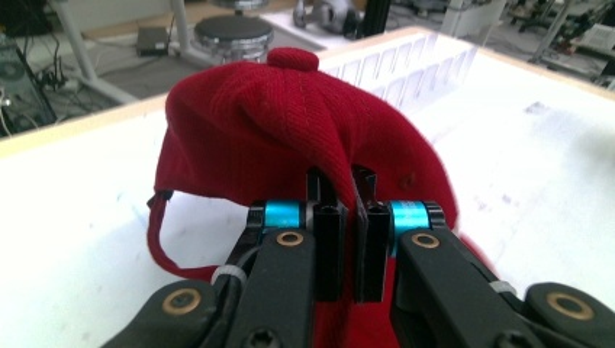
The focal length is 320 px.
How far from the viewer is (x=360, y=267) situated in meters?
0.09

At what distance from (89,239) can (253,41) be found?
3.601ft

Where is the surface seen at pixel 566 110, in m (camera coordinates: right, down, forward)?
(0.388, -0.095, 0.468)

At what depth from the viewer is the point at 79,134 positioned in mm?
338

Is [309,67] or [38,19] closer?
[309,67]

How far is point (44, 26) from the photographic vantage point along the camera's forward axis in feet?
6.71

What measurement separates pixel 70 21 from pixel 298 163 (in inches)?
70.28

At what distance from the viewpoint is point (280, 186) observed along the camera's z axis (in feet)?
0.45

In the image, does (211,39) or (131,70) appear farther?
(131,70)

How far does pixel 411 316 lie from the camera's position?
71mm

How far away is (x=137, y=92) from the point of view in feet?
5.40

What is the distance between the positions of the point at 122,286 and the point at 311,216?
0.20m

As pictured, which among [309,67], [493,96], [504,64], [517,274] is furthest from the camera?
[504,64]

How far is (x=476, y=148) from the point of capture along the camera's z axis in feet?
1.24

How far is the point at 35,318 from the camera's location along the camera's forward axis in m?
0.20

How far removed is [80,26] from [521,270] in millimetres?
1876

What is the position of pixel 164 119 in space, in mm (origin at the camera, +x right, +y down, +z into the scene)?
(-167, -64, 367)

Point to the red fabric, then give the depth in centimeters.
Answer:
[290, 123], 9.3 centimeters
